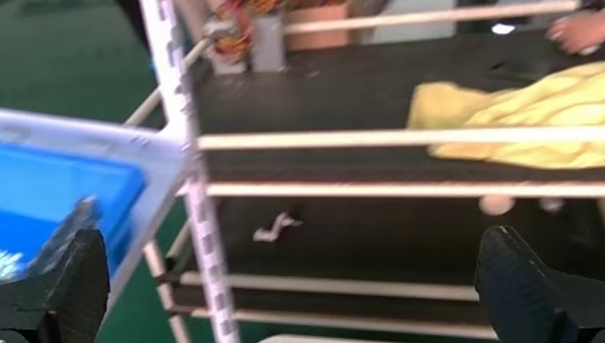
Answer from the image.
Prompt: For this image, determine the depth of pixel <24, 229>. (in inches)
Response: 20.9 in or so.

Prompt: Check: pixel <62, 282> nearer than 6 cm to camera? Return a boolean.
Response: False

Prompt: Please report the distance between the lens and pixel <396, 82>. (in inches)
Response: I'd estimate 59.3 in.

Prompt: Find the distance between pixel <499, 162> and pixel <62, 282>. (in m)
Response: 1.123 m or so.

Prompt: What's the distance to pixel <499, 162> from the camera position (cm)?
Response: About 115.9 cm.

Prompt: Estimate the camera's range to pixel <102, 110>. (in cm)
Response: About 353.5 cm.

